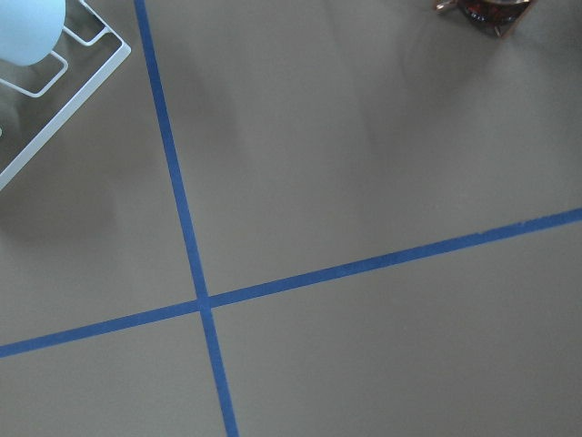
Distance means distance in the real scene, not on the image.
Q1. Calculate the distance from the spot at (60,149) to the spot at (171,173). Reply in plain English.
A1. Close to 0.108 m.

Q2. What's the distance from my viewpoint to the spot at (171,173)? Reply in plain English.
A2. Close to 0.370 m.

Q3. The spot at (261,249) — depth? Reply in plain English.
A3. Estimated at 0.356 m.

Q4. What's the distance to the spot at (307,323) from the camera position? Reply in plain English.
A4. The camera is 0.347 m from the spot at (307,323).

